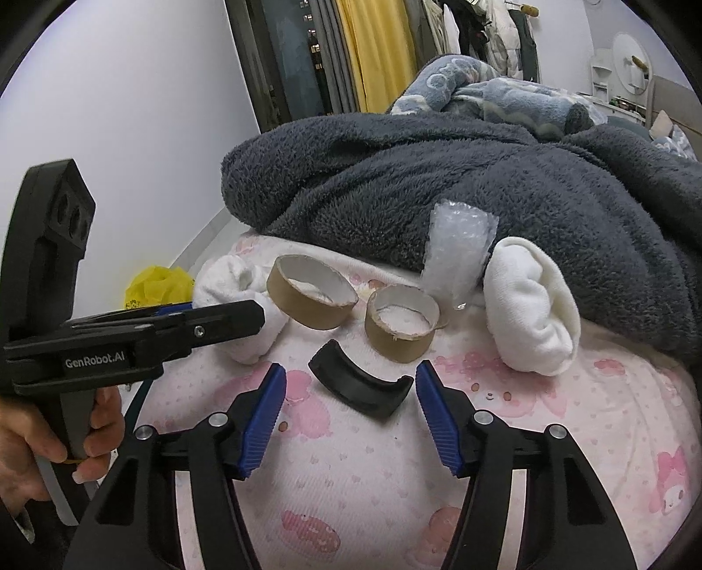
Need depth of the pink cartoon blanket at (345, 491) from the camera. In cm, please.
About 9.7 centimetres.

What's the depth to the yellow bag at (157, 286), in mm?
About 869 millimetres.

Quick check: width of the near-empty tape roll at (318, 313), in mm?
About 53 millimetres.

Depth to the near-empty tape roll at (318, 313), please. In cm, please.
About 15.4 centimetres.

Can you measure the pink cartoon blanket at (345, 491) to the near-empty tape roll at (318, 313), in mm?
About 97 millimetres.

